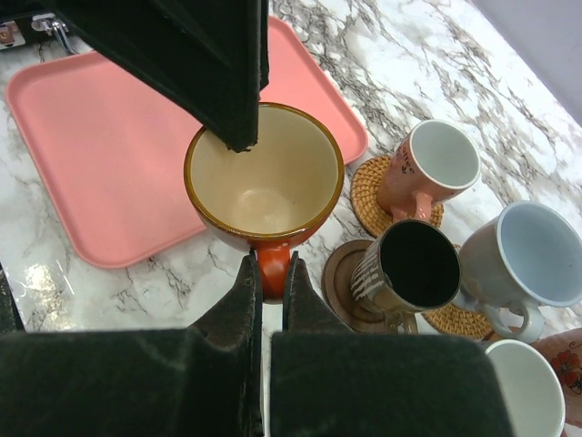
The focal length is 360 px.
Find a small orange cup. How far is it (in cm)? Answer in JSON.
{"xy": [264, 198], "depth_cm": 17.7}
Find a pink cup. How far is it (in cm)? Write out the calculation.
Location: (435, 164)
Edges: (385, 211), (465, 135)
Size in the image = sqrt((465 - 385)^2 + (211 - 135)^2) = 110 px
Real size: about 10.0 cm
Distance = focal length * real size / size in the image = 360 * 10.0 / 110 = 32.7 cm
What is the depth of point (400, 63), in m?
0.476
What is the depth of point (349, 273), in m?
0.334
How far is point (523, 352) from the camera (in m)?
0.250
